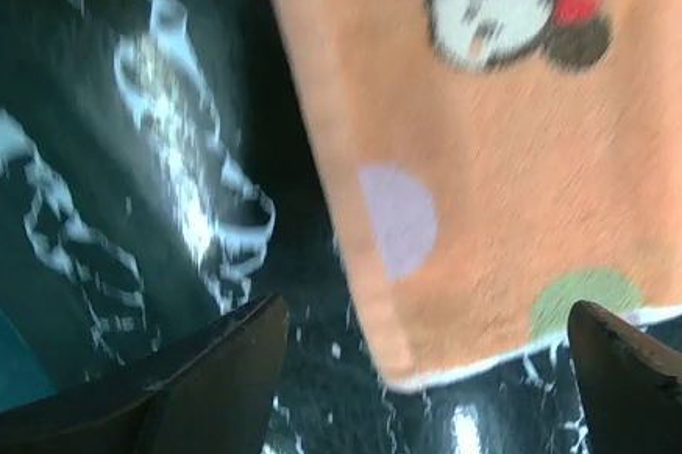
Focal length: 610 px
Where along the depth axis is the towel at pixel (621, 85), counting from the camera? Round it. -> 8 inches
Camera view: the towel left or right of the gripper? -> right
